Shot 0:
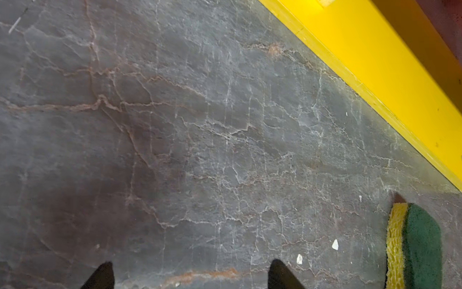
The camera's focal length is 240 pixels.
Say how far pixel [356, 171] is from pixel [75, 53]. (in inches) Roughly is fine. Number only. 11
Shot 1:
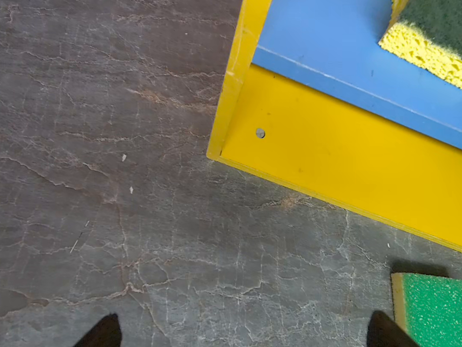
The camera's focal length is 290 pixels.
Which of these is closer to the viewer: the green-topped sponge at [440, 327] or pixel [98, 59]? green-topped sponge at [440, 327]
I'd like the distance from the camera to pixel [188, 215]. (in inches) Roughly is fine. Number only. 10
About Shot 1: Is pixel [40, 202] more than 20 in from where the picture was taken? No.
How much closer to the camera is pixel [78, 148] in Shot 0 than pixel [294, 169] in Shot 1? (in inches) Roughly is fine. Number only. 6
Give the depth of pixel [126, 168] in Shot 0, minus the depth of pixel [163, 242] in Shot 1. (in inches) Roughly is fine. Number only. -4
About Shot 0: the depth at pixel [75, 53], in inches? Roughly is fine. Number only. 5
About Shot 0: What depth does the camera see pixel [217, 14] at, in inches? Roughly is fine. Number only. 7
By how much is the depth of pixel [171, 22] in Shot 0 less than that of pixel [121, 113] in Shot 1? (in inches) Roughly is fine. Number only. 5
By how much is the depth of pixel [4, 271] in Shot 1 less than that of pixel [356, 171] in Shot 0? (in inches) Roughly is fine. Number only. 2
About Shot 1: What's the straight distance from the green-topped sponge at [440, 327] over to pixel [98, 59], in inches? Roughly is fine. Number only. 15
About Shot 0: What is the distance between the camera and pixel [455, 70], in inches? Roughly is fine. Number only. 18
